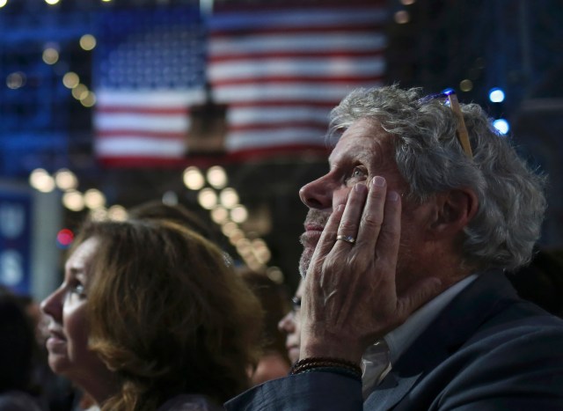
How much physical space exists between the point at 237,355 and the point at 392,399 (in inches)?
47.1

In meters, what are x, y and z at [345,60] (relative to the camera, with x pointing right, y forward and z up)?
(0.77, 11.24, 1.75)

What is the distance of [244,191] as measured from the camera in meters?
19.5

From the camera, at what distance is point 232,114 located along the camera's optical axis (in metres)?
12.2

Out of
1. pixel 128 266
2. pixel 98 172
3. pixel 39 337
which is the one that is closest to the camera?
pixel 128 266

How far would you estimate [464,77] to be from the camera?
4102mm

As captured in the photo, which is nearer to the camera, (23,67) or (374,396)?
(374,396)

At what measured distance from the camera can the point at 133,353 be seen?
3.08 m

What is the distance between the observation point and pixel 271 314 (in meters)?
4.84

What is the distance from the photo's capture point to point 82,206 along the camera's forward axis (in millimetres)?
25375

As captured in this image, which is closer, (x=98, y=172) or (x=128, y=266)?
(x=128, y=266)

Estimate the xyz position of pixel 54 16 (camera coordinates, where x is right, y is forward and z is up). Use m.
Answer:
(-5.12, 21.08, 4.27)

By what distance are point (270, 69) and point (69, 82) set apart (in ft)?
46.7

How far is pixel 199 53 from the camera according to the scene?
14133 mm

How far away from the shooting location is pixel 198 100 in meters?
13.2

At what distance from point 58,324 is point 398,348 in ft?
5.28

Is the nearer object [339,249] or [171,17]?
[339,249]

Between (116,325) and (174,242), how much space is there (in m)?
0.38

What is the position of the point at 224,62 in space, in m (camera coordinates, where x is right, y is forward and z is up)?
(-0.75, 12.31, 1.88)

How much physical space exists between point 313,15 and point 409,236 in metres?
9.41

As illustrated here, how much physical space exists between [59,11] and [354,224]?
789 inches

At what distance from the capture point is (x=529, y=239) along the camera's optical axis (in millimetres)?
2486

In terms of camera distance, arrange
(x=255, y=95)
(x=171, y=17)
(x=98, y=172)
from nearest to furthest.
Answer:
(x=255, y=95), (x=171, y=17), (x=98, y=172)
